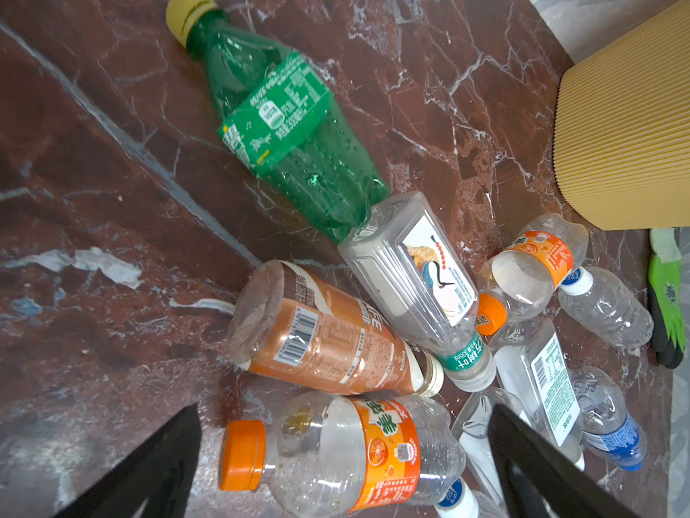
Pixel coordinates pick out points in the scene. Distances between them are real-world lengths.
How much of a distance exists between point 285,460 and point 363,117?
9.29 inches

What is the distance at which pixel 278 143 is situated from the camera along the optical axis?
0.17 meters

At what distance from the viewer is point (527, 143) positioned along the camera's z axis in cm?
36.3

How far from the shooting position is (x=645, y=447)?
34.8 centimetres

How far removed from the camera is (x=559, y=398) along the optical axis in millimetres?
298

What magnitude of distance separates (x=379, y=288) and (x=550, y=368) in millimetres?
217

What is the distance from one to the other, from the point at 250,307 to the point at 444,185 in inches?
8.66

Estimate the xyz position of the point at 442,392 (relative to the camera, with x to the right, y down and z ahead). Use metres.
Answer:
(0.092, 0.117, 0.275)

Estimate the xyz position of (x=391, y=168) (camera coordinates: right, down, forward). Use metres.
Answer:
(0.041, -0.075, 0.258)

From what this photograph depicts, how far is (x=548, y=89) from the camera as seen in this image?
0.40 meters

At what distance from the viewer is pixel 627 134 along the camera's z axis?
321 millimetres

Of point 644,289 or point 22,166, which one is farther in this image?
point 644,289

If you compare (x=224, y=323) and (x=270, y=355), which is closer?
(x=270, y=355)

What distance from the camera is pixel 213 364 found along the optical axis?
7.15 inches

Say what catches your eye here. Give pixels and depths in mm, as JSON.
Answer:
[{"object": "orange-capped bottle", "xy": [334, 452], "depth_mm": 158}]

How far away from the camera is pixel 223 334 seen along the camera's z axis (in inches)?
7.28

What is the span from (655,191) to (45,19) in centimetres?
54.1

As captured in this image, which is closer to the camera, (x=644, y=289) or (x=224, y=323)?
(x=224, y=323)
